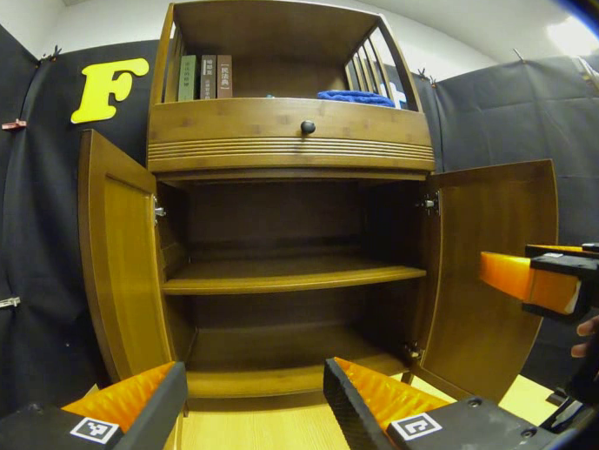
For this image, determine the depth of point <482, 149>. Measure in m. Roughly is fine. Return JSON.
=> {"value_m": 1.09}
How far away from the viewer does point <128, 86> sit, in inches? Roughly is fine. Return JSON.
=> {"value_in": 30}
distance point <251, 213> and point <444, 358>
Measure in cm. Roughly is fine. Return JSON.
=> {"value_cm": 68}
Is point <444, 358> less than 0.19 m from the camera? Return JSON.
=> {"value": false}
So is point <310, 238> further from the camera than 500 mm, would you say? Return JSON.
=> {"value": true}
